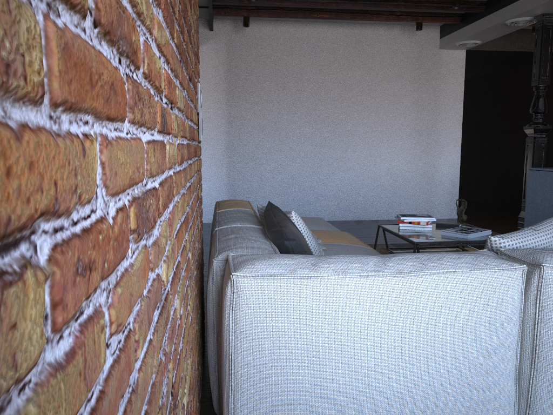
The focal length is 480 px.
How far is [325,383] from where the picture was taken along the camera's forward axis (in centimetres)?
154

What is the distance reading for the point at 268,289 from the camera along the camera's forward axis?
1.52 m

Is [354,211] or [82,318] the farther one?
[354,211]

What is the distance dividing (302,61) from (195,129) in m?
4.95

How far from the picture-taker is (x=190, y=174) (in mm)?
1520

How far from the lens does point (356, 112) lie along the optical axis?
672cm

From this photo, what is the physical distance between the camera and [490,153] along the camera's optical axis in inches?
351

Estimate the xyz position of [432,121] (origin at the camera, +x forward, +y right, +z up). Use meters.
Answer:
(6.87, 2.24, 1.28)

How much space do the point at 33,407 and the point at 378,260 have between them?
1.52 metres

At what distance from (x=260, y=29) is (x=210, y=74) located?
893mm

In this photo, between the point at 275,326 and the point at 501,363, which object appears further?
the point at 501,363

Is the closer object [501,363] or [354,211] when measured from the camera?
[501,363]

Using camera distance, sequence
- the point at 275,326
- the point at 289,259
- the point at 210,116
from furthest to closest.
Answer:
the point at 210,116, the point at 289,259, the point at 275,326

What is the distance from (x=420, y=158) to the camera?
22.7 ft

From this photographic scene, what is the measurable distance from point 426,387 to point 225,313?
707 mm

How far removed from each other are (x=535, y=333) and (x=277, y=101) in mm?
5342

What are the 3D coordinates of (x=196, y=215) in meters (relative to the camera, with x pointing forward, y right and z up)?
(1.87, -0.31, -0.02)

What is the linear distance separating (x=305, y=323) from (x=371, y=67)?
19.0 feet

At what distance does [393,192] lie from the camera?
694 centimetres

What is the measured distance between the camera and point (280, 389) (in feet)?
5.04

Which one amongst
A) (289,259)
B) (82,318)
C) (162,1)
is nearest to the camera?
(82,318)

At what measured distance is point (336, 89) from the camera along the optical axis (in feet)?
21.8

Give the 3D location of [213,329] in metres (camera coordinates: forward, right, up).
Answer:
(1.84, -0.24, -0.46)
